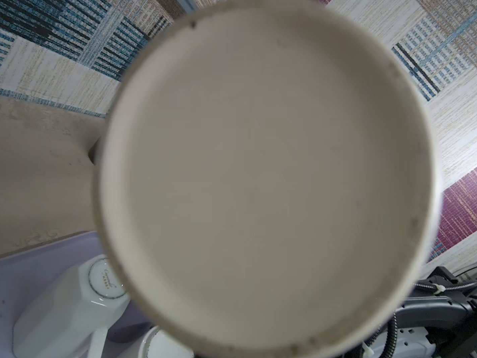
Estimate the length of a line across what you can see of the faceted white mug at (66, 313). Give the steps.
Actual span ≈ 8.5 cm
Opposite edges: (42, 291), (103, 346)
Span in the image = √((103 − 42)² + (346 − 291)²) = 82 px
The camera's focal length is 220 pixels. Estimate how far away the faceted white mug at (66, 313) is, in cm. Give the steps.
Distance = focal length × actual span / span in the image = 220 × 8.5 / 82 = 22.8 cm
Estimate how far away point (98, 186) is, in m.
0.070
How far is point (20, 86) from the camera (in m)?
0.473
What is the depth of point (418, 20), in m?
0.565
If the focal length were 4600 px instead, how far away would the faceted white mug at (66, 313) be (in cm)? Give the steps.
Distance = focal length × actual span / span in the image = 4600 × 8.5 / 82 = 476.8 cm
